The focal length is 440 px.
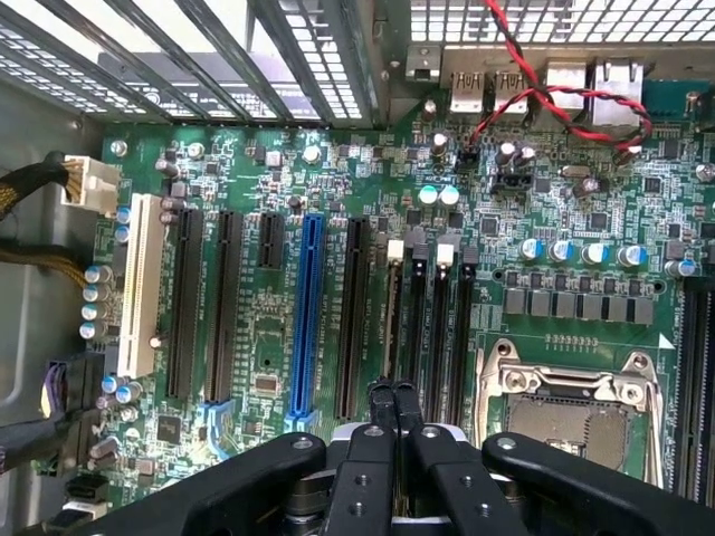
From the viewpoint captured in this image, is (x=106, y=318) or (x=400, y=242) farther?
(x=106, y=318)

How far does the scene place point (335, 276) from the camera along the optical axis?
20.4cm

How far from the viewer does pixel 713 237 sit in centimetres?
18.2

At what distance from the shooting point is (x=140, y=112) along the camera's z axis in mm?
204

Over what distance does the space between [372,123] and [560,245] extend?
0.318ft

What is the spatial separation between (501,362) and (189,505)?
0.146 metres

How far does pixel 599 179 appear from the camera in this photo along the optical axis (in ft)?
0.619

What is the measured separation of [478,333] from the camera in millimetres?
194

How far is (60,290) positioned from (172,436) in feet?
0.290

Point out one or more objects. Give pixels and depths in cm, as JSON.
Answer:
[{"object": "CPU socket", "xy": [569, 398], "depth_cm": 18.5}, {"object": "ram", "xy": [392, 308], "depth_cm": 18.1}]

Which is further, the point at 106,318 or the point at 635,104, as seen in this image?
the point at 106,318

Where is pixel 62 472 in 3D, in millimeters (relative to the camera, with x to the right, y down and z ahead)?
(-134, 91, 198)

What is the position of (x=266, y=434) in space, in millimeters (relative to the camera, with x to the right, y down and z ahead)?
(-43, 76, 207)

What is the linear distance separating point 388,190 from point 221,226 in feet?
0.257

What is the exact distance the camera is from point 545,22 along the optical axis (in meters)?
0.146

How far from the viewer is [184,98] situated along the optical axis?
18.7 centimetres

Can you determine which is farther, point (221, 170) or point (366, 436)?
point (221, 170)

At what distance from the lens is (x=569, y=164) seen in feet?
0.626
